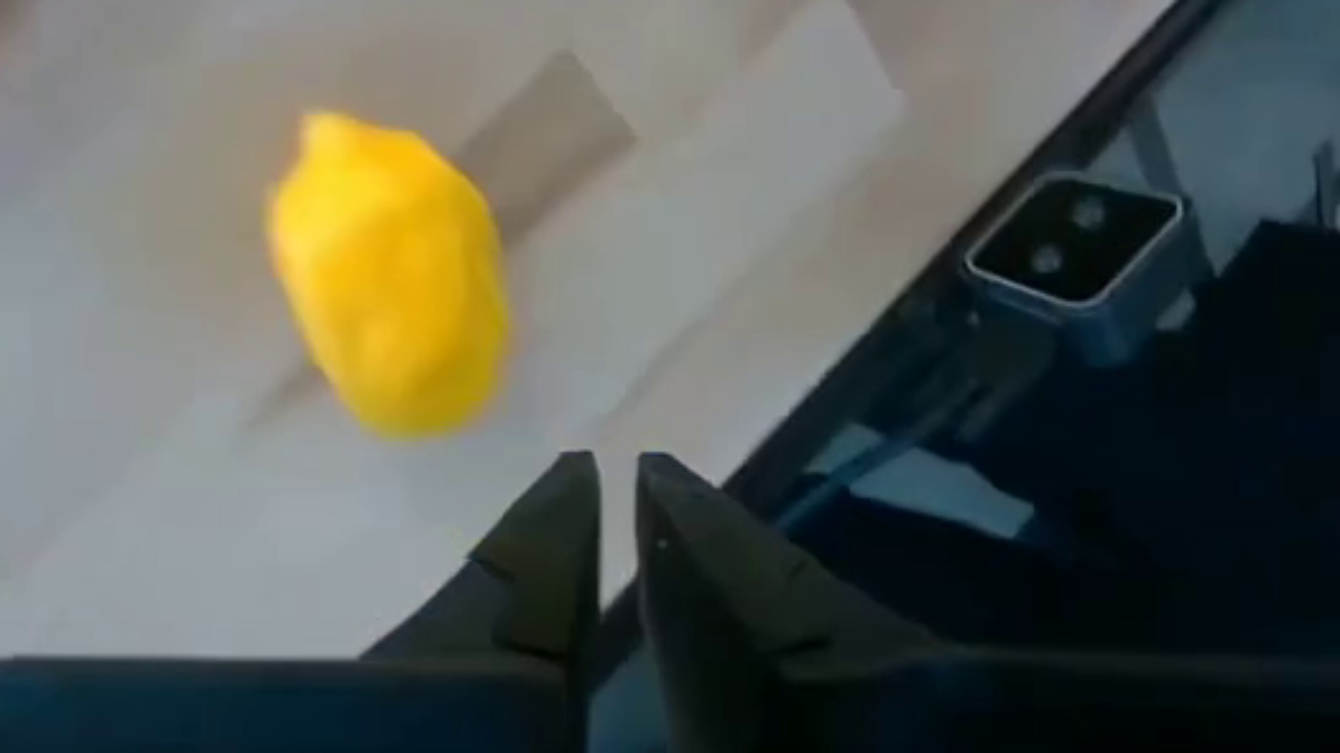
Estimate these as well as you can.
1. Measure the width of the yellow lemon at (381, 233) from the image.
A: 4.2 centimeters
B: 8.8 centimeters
A
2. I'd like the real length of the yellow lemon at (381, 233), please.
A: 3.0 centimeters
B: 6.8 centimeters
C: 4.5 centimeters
B
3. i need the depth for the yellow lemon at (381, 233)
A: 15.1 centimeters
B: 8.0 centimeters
A
